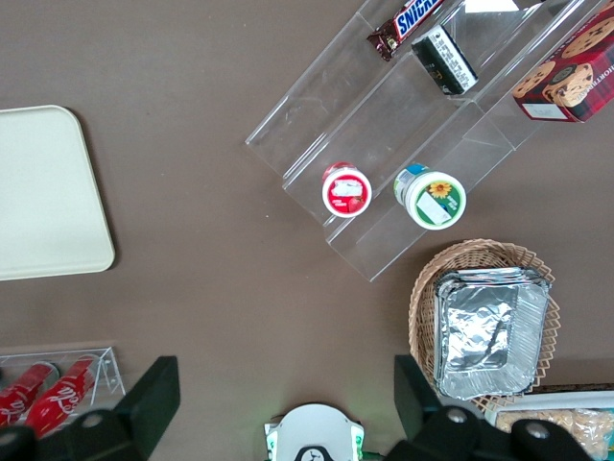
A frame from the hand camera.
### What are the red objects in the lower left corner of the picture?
Red bottles

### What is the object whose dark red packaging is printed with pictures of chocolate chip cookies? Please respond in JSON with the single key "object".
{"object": "box of cookies"}

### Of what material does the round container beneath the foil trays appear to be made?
It appears to be made of woven wicker.

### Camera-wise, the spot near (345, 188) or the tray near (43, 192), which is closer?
the spot near (345, 188)

